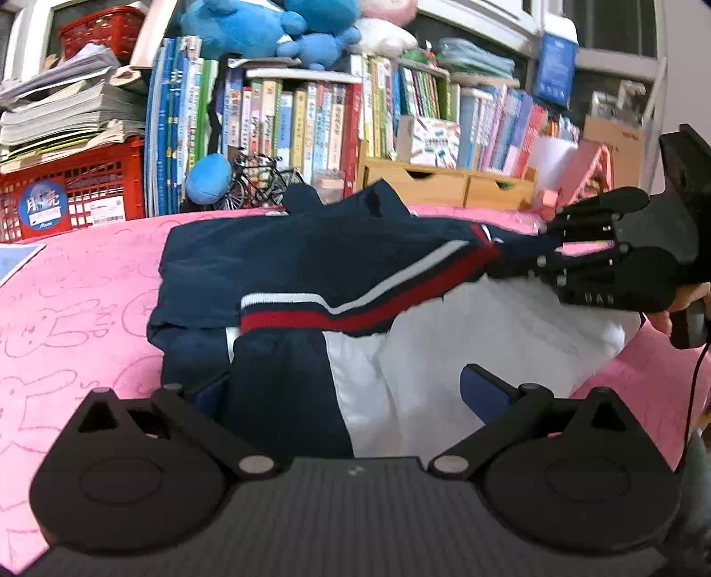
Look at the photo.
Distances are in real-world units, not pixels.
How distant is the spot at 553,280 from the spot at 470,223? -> Estimated: 265 mm.
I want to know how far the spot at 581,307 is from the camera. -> Close to 184 mm.
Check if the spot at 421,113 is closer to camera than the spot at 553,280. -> no
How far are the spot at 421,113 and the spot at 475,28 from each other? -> approx 391 mm
